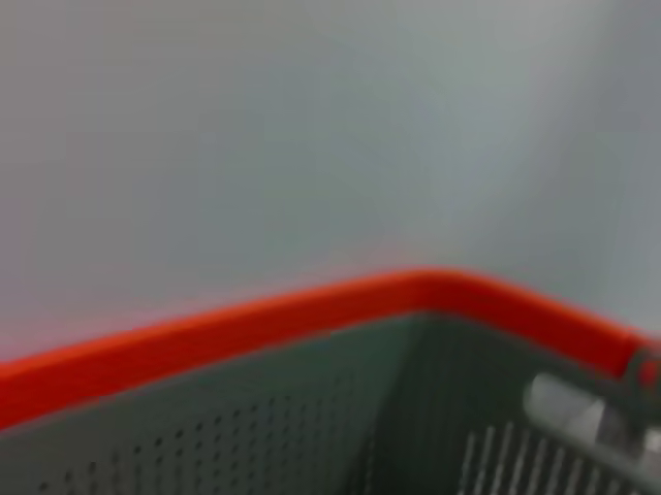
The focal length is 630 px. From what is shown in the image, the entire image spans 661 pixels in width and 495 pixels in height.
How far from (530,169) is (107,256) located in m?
0.291

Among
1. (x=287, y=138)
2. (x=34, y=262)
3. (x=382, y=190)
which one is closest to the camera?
(x=34, y=262)

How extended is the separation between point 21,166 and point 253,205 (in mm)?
102

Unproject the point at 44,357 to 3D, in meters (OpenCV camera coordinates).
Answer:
(-0.109, 0.041, 0.248)

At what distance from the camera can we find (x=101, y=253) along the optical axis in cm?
25.6

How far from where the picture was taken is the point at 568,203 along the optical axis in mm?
473

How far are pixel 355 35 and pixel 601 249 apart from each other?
12.92 inches

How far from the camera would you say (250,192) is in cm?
29.2

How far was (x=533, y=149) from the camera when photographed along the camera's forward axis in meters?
0.423

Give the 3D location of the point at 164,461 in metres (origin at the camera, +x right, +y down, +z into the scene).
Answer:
(-0.074, 0.097, 0.293)

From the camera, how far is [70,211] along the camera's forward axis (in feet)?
0.796

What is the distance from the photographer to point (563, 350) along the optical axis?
12.90 inches

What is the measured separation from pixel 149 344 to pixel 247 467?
0.328 feet

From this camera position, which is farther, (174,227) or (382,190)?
(382,190)

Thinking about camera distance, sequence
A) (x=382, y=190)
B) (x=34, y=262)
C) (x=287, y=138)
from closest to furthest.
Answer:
1. (x=34, y=262)
2. (x=287, y=138)
3. (x=382, y=190)

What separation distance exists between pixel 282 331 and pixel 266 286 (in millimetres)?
24

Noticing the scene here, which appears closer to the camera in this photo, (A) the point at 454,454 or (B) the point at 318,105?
(B) the point at 318,105

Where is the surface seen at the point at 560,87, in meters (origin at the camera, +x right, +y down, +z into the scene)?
(0.157, -0.110, 0.421)

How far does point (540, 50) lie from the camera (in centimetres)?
39.5

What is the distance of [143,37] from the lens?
23.8 centimetres

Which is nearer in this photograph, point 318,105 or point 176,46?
point 176,46

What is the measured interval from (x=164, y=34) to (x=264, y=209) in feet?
0.301

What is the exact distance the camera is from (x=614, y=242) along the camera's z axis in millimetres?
537
